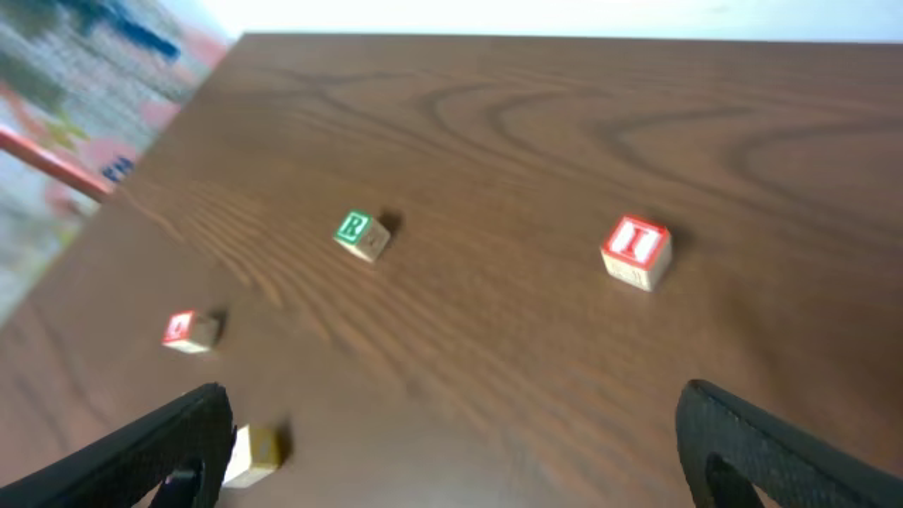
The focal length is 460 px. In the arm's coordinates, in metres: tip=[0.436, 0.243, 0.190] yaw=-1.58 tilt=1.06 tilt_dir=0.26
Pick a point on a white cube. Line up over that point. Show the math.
White cube: pixel (192, 329)
Spot straight below the gripper: (605, 496)
Gap right in the image ≈ -0.345 m
Gap up in the image ≈ 0.145 m
Image right, in the arm's axes = (cos(yaw), sin(yaw)) = (cos(-1.58), sin(-1.58)) = (-0.009, -1.000)
Image up, in the arm's axes = (-sin(yaw), cos(yaw)) = (1.000, -0.009)
Move = gap right * image right + gap up * image up = -0.345 * (-0.009, -1.000) + 0.145 * (1.000, -0.009) = (0.148, 0.344) m
Goal = tip + move = (0.436, 0.243) + (0.148, 0.344) = (0.584, 0.587) m
Length of the move = sqrt(0.148^2 + 0.344^2) = 0.374 m
Already lined up (within 0.02 m)? 0.374 >= 0.02, so no
